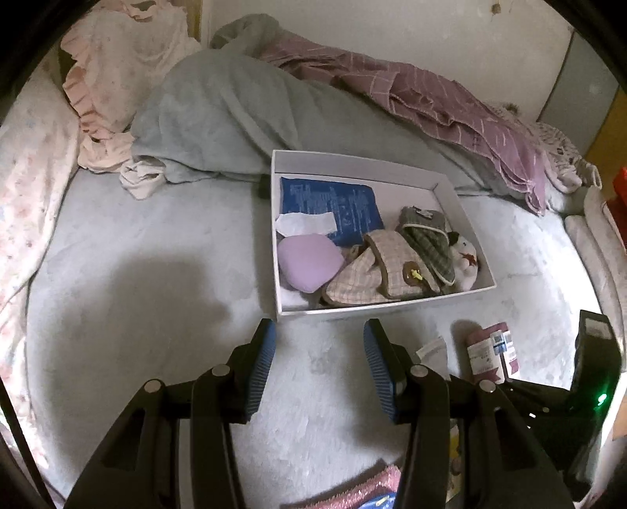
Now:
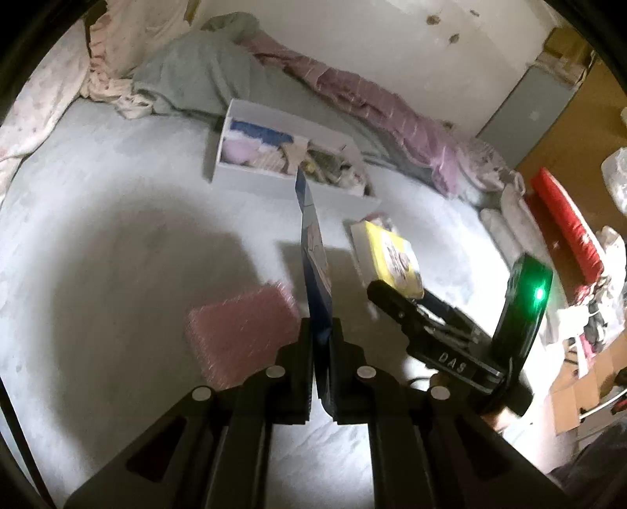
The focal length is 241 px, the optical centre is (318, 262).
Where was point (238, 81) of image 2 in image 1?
[275, 117]
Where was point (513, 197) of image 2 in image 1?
[598, 204]
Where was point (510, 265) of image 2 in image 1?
[595, 284]
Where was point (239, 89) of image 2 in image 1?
[280, 130]
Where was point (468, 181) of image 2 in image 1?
[553, 186]
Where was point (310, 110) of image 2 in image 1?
[389, 144]
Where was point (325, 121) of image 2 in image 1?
[411, 158]
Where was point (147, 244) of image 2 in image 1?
hidden
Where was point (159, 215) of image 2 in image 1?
hidden
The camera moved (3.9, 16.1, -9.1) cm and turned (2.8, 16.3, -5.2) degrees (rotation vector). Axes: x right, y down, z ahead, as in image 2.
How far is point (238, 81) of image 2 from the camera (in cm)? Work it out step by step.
In image 1: (275, 117)
Lens distortion: too large to triangulate
Depth by eye ~ 33.7 cm
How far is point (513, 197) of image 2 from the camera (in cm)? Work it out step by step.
In image 1: (598, 204)
Lens distortion: too large to triangulate
Depth by eye ~ 69.1 cm
